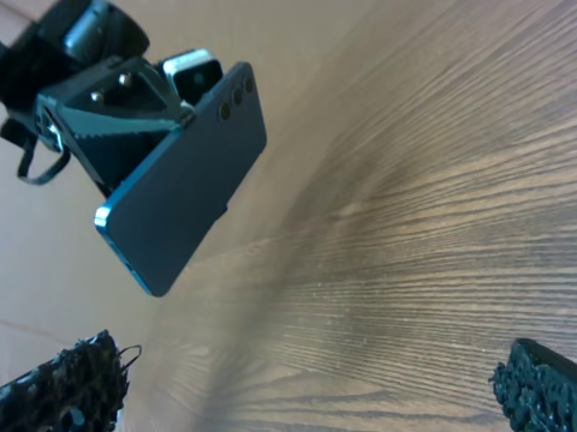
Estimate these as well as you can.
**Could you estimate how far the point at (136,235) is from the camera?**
0.208 m

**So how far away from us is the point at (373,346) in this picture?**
0.275 m

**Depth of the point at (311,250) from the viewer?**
0.422 m

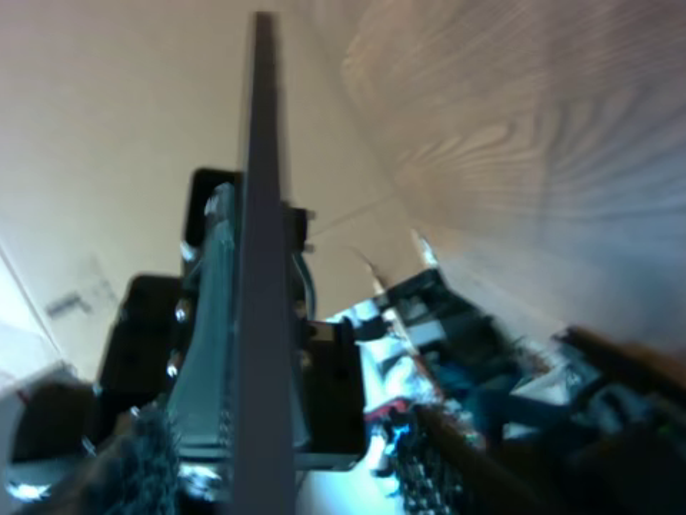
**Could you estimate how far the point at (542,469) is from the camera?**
0.301 m

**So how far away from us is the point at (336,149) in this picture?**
0.820 m

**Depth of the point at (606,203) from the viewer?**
0.307 m

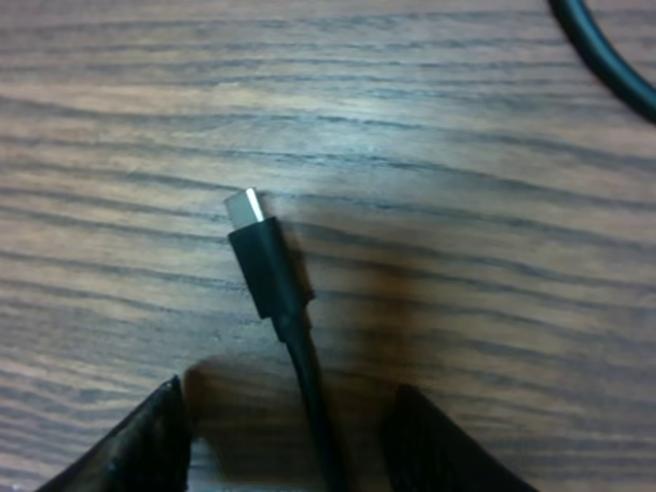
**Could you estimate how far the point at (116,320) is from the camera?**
0.100 m

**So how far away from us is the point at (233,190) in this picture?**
0.100 m

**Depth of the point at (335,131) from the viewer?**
0.099 m

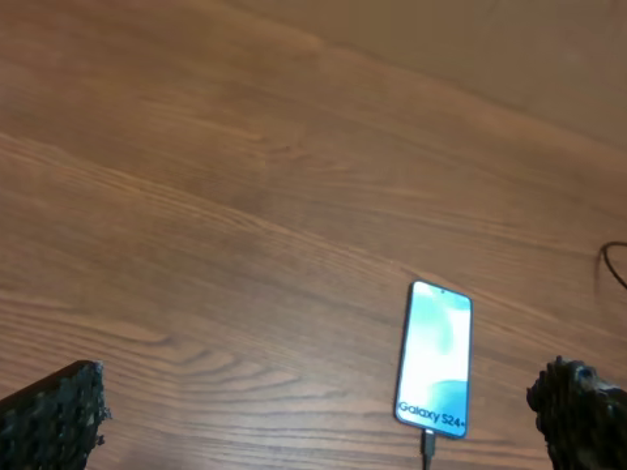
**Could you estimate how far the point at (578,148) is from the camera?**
0.711 m

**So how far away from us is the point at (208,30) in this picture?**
0.640 m

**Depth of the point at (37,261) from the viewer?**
0.412 m

